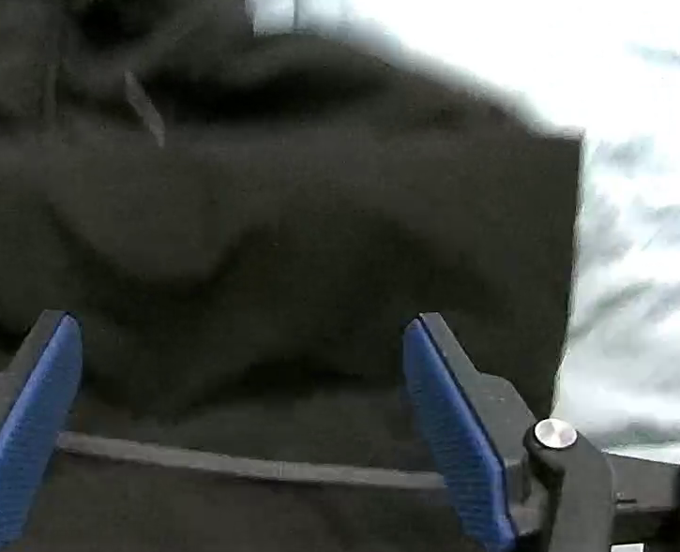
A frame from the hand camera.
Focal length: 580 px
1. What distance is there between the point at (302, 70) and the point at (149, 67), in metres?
0.067 m.
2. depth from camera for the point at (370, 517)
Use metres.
0.206 m.
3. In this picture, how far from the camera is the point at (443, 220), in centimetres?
20.7 cm.
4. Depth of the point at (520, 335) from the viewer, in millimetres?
216 mm.
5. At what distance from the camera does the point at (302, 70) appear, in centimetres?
23.3 cm.
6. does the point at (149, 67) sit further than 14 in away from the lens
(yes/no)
No.
